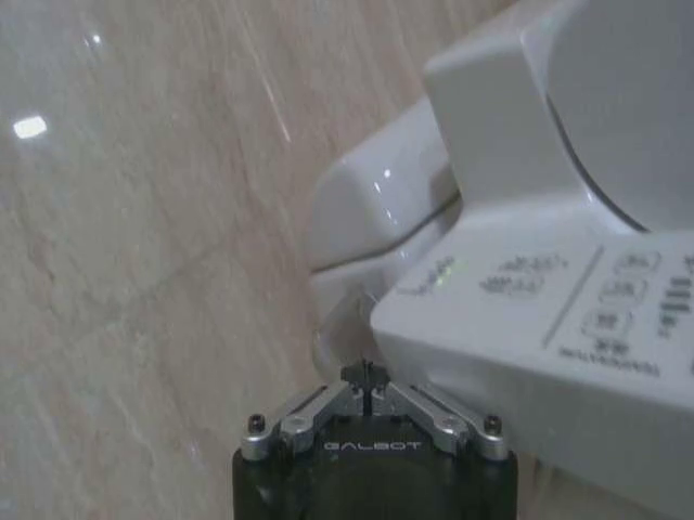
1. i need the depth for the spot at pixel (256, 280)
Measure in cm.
59.1 cm or so.
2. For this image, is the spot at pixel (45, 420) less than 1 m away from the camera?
Yes.
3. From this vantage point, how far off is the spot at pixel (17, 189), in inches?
Approximately 16.6 in.
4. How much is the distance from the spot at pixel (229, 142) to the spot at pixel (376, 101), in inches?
Roughly 10.1 in in a straight line.
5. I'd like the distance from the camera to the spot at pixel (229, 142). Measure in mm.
The camera is 521 mm from the spot at pixel (229, 142).
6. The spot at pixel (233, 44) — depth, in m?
Somewhere near 0.406 m.
